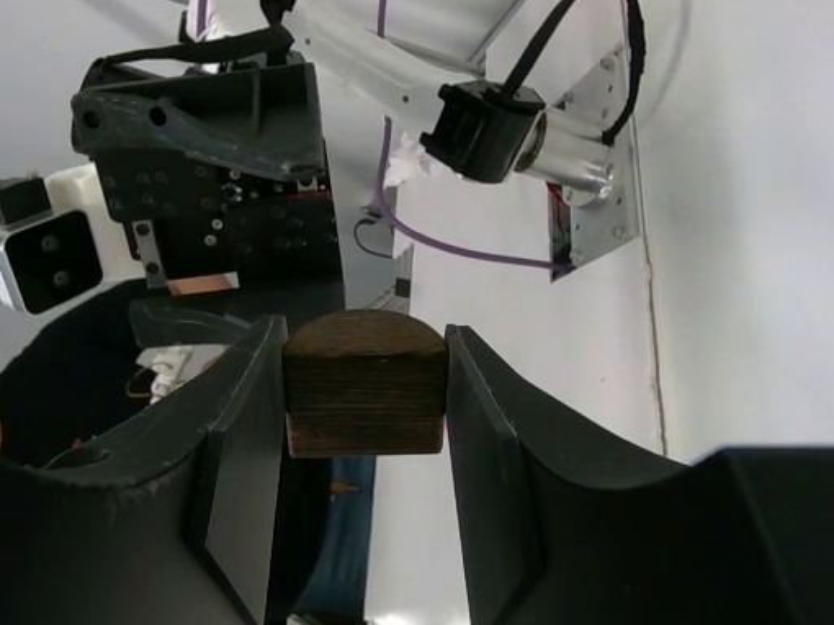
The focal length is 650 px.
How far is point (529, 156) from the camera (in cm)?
56.6
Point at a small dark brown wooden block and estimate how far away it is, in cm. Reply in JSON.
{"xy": [367, 372], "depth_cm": 13.5}
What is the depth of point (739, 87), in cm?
46.5
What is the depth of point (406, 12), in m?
0.933
